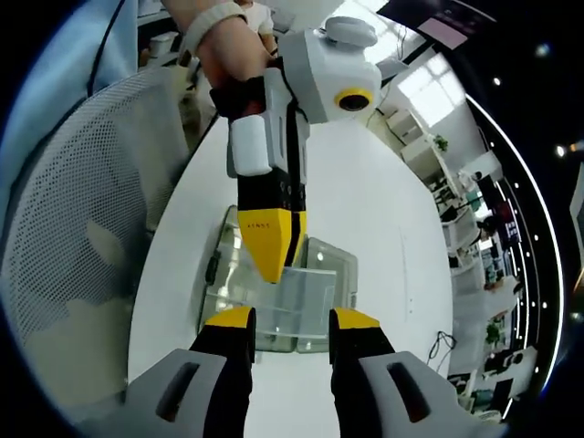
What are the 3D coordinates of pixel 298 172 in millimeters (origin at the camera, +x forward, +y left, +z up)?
(152, -5, 41)

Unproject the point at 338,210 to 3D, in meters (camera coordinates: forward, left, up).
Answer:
(0.398, -0.097, 0.028)

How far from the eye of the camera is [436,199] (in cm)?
327.2

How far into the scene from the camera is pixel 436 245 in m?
0.721

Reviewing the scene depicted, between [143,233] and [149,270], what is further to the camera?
[143,233]

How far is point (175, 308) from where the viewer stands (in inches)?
7.16

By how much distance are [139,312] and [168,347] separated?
0.053m

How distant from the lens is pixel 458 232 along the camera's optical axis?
1506 millimetres

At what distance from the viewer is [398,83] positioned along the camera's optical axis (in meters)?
3.188

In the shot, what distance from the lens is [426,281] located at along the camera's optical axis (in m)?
0.540

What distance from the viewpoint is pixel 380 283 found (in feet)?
1.282

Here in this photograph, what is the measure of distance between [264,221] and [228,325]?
60 mm

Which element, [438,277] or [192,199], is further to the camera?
[438,277]

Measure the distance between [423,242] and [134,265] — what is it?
33.01 inches

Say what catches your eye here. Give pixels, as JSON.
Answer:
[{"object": "divider", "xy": [297, 295]}, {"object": "mesh chair", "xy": [82, 228]}]

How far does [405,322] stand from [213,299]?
1.553 feet

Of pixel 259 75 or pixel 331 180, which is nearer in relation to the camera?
pixel 259 75

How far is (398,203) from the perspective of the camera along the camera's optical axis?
23.27 inches
